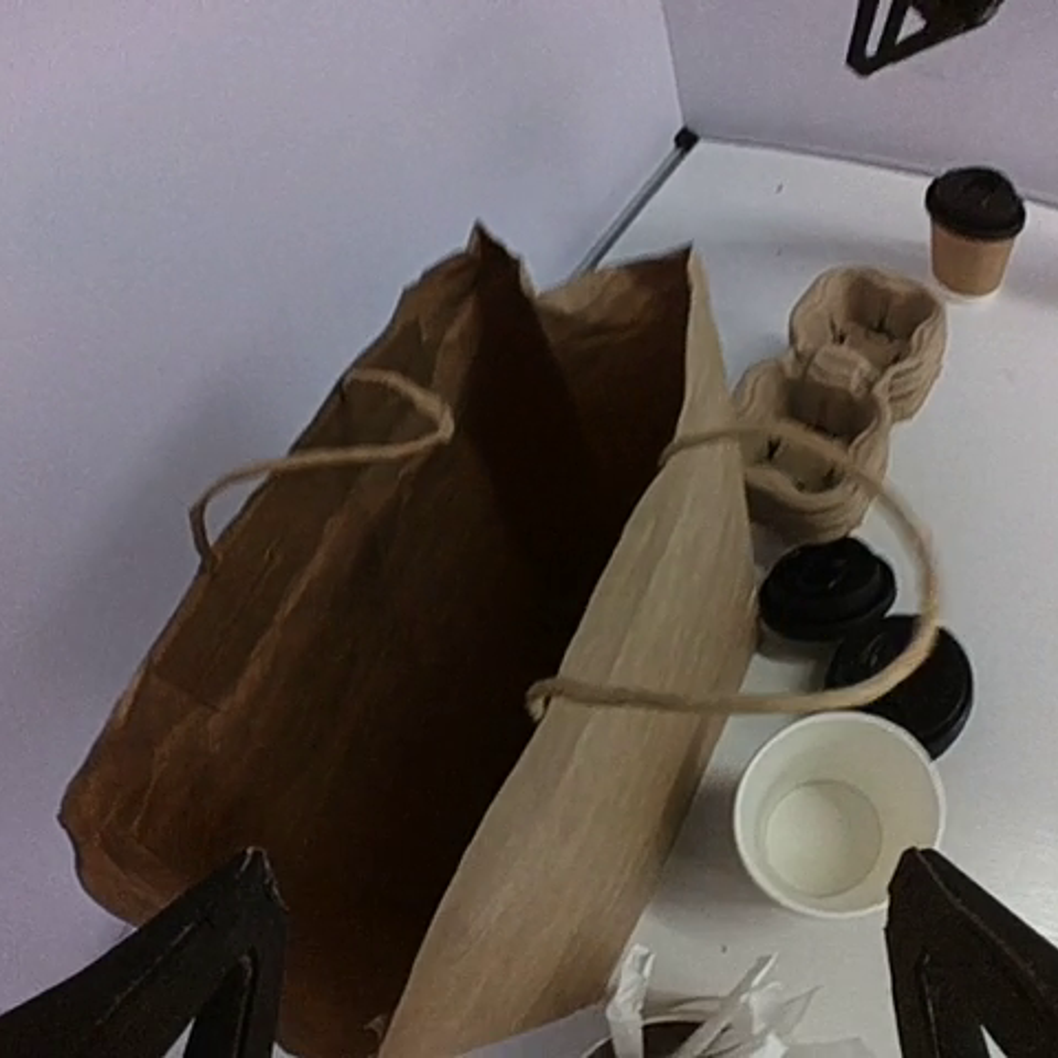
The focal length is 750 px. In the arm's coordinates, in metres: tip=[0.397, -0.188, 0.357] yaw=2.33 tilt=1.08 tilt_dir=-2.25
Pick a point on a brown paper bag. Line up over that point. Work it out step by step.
Brown paper bag: at (320, 715)
Where the gripper would land: (733, 962)
Error right in the image ≈ -0.134 m
Error up in the image ≈ 0.082 m
Image right, in the arm's axes = (cos(yaw), sin(yaw)) = (cos(2.33), sin(2.33)) = (-0.688, 0.725)
Image up, in the arm's axes = (-sin(yaw), cos(yaw)) = (-0.725, -0.688)
Move = error right * image right + error up * image up = -0.134 * (-0.688, 0.725) + 0.082 * (-0.725, -0.688) = (0.033, -0.154) m
Goal = tip + move = (0.397, -0.188) + (0.033, -0.154) = (0.430, -0.342) m
Length of the move = sqrt(0.033^2 + (-0.154)^2) = 0.157 m
Lined up to begin with (within 0.02 m)? 0.157 >= 0.02, so no
